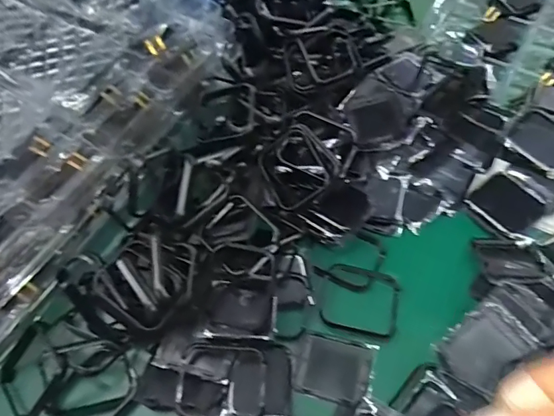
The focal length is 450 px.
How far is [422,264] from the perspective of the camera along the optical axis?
0.893ft

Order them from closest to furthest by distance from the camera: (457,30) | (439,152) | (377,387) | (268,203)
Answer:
(377,387) → (268,203) → (439,152) → (457,30)

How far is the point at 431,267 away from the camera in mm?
270

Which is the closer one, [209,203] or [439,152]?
[209,203]

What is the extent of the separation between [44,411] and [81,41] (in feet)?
0.669

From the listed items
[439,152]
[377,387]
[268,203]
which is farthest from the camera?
[439,152]

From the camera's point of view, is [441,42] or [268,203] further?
[441,42]

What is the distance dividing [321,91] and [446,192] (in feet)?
0.342

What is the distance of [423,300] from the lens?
0.852 ft

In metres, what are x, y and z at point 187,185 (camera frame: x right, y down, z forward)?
(-0.052, -0.013, 0.260)

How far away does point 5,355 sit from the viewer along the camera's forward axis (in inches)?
9.35

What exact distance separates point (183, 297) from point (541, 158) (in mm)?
246

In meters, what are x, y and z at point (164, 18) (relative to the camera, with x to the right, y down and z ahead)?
(-0.066, -0.112, 0.265)

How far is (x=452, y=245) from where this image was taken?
276 millimetres

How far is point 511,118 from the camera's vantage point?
30.5 centimetres

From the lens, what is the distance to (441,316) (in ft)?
0.835

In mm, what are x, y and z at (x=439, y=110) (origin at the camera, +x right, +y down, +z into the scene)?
(110, -66, 303)

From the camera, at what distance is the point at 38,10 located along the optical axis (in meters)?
0.280

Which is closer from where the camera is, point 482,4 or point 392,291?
point 392,291

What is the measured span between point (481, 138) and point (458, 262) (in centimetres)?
9.2

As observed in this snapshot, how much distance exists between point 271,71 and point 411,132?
0.366 ft

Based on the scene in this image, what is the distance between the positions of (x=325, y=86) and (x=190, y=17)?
0.096 meters

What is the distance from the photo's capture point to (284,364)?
0.241 metres
